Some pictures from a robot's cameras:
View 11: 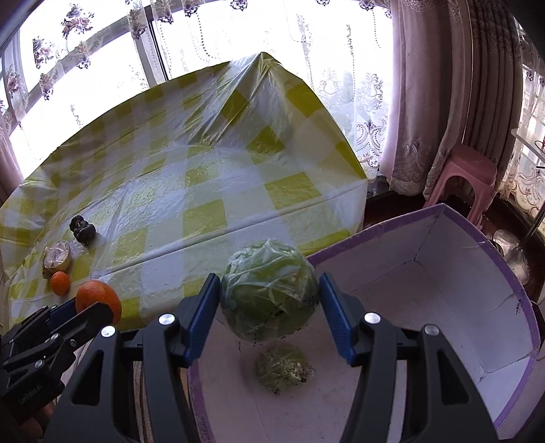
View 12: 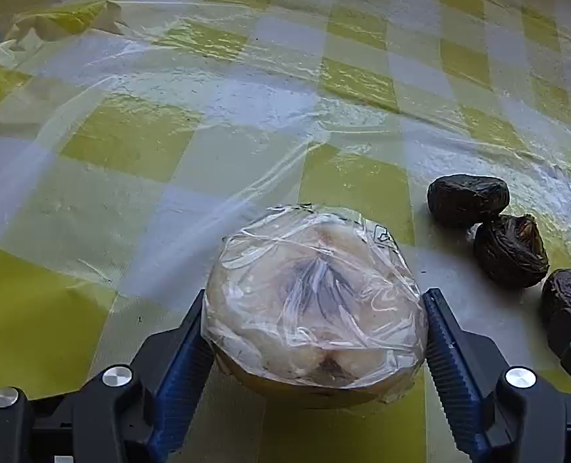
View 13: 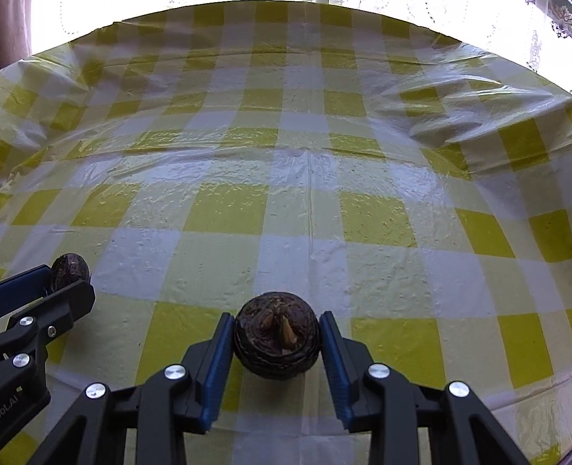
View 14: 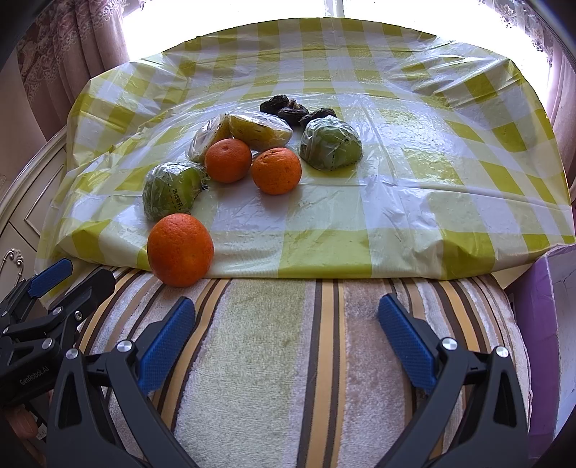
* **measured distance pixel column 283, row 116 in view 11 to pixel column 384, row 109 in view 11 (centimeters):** 82.2
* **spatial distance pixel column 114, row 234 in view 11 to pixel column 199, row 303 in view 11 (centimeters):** 27.8
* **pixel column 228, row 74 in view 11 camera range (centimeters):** 43.0
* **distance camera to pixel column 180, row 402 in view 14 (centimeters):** 7.5
